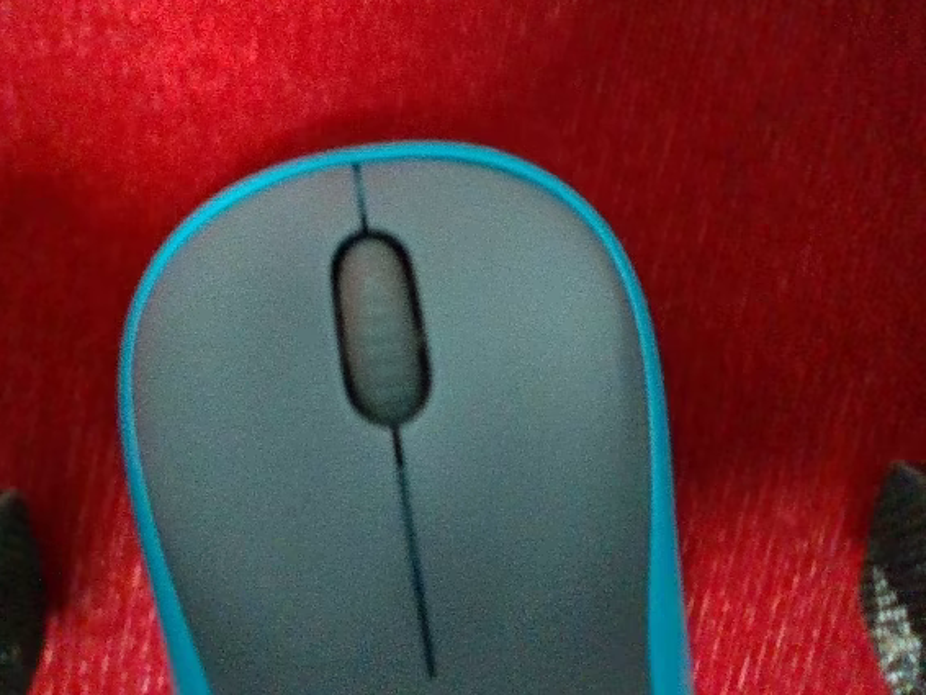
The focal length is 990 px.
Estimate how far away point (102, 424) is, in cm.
11.7
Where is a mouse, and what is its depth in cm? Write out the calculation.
Pixel: (393, 416)
Edges: (124, 455), (665, 406)
Apparent span = sqrt((665 - 124)**2 + (455 - 406)**2) = 543 px
Real span ~ 5.5 cm
Depth = focal length * real span / apparent span = 990 * 5.5 / 543 = 10.0 cm
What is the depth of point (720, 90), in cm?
11.8
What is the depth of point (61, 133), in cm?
11.4
